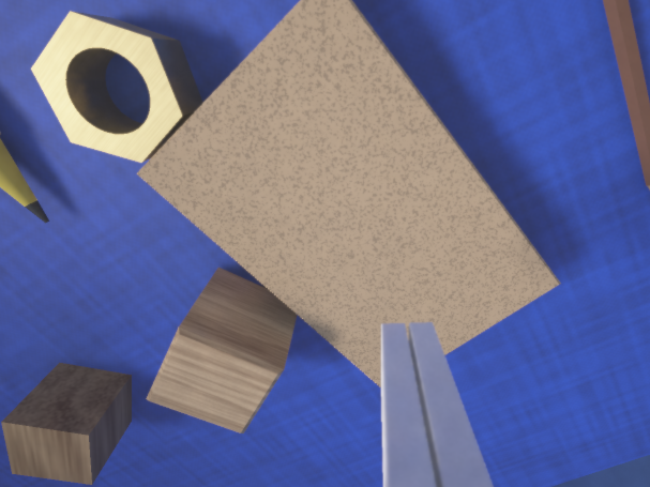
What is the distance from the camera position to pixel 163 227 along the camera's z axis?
0.168 meters

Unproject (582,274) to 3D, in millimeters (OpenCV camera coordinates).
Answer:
(115, 14, 161)

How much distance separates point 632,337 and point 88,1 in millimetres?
261

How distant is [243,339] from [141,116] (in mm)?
90

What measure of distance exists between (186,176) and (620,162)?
16.1cm

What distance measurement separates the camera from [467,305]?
0.148m

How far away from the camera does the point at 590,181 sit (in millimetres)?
143

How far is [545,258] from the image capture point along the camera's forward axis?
0.159 meters

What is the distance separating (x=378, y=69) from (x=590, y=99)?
8.2 centimetres

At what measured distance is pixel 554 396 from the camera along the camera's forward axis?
7.62 inches

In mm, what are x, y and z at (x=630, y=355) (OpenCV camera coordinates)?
(153, 56, 179)

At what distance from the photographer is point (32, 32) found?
0.456 ft

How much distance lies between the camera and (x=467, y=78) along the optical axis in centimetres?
13.2

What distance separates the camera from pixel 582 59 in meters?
0.125
